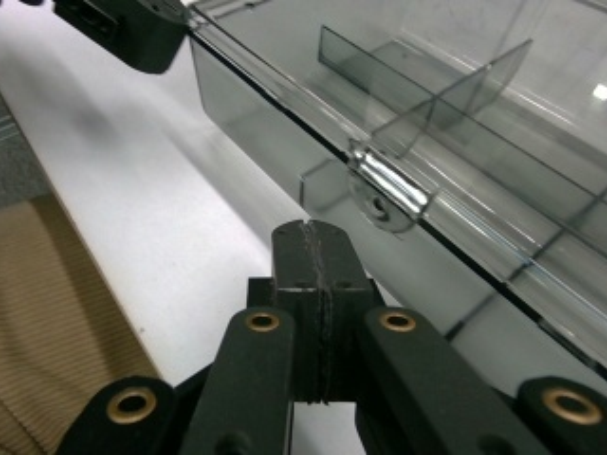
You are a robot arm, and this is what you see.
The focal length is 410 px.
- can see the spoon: False
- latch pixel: (386, 190)
